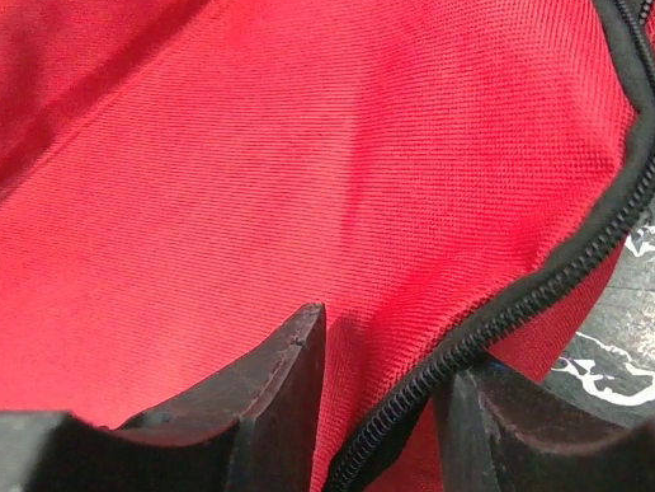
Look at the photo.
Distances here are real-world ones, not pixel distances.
I'd like to know the distance between the spot at pixel (161, 5) and the spot at pixel (588, 248). Tell me briefly.
They're about 6.3 inches apart.
depth of the spot at pixel (161, 5)
Tell me briefly.
7.6 inches.
The spot at pixel (183, 361) and the spot at pixel (361, 482): which is further from the camera? Tell me briefly.
The spot at pixel (183, 361) sits farther back.
distance from camera to the spot at pixel (588, 248)? Tell me briefly.
The depth is 4.5 inches.
What distance separates the spot at pixel (635, 392) from the camera? Tell me briefly.
Its depth is about 7.1 inches.
What's the camera's distance to the spot at pixel (595, 52)? Tell me briefly.
Estimated at 5.0 inches.
